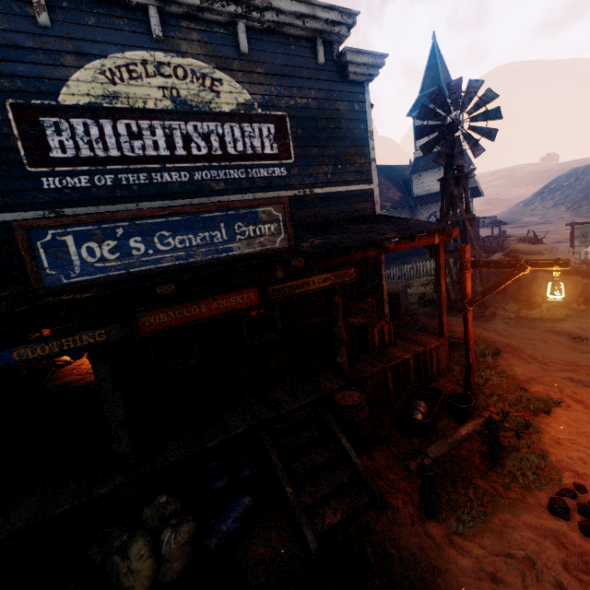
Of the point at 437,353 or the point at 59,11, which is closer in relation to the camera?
the point at 59,11

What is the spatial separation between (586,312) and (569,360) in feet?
13.6

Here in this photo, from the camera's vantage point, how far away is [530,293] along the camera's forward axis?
1171 cm

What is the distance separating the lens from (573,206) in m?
49.9

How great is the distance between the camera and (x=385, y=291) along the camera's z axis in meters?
8.82

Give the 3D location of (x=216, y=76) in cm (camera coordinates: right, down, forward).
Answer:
(-161, -446, 602)

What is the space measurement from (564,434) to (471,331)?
222 centimetres

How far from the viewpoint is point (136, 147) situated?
5.52 m

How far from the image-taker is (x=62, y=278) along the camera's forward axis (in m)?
3.64

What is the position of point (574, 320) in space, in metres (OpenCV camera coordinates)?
(9.15, 0.83, 9.65)

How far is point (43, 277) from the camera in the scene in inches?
140

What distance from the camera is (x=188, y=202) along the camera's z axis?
603 centimetres

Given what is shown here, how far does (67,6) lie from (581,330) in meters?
14.3

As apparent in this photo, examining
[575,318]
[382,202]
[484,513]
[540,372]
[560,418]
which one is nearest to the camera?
[484,513]

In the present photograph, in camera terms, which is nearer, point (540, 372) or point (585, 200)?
point (540, 372)

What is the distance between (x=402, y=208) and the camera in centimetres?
2914

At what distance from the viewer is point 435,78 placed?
1053 inches

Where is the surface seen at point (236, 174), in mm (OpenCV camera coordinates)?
(-1276, -2622, 6430)

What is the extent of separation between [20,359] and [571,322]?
44.8 ft

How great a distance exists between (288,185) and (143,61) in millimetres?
3512

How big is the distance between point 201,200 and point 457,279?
10.6 metres

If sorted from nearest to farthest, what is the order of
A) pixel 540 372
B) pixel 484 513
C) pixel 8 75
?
pixel 484 513, pixel 8 75, pixel 540 372

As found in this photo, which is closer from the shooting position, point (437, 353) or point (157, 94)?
point (157, 94)
